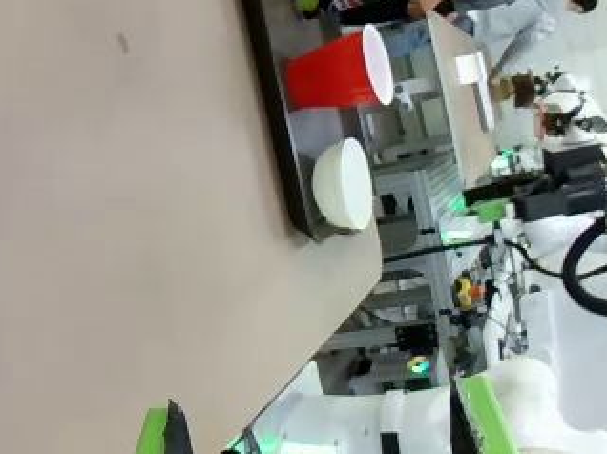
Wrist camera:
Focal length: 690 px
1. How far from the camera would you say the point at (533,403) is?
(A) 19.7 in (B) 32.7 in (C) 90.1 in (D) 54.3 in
B
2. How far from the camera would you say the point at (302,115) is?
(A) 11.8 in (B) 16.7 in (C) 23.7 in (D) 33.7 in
D
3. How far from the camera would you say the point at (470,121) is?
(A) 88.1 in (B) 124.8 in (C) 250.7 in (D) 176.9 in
A
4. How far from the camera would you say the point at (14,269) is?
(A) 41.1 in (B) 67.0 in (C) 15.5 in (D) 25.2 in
C
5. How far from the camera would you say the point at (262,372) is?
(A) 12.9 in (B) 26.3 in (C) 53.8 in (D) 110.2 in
B
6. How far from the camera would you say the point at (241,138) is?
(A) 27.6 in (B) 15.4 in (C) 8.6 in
A
